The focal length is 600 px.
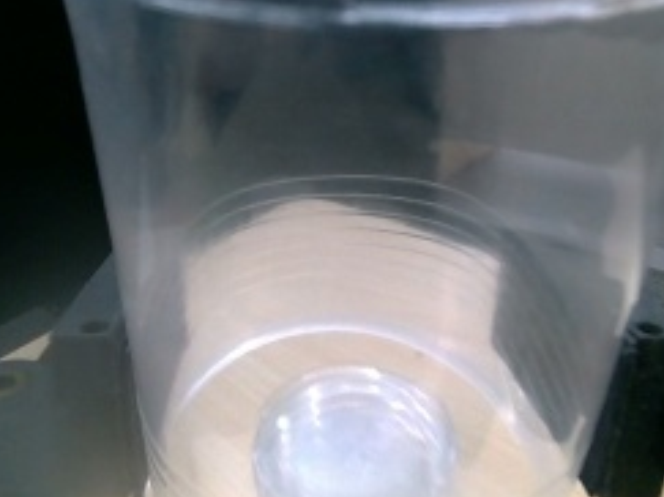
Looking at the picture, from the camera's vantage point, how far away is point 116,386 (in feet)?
0.233

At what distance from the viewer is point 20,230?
0.782 meters

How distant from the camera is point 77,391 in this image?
0.070 meters

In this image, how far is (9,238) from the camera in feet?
2.540
